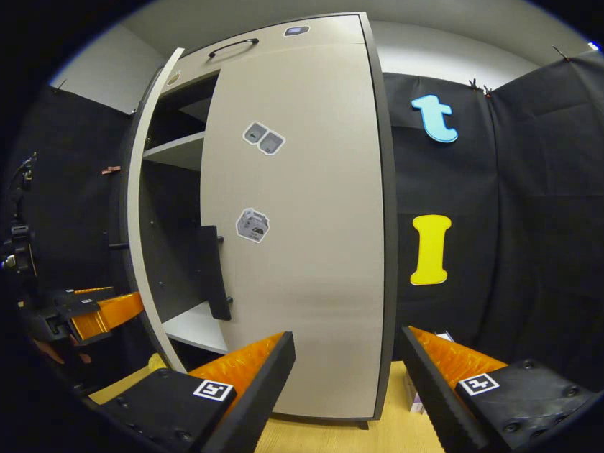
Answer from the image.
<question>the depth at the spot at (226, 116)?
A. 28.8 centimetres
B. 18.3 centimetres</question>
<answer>A</answer>
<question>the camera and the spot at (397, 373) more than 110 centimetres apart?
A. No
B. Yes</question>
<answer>A</answer>
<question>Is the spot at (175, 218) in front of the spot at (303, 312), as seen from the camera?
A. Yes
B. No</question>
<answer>B</answer>
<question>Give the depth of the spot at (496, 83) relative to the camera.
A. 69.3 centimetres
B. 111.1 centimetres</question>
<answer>A</answer>
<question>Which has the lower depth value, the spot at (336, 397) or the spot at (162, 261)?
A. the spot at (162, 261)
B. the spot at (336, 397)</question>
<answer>B</answer>
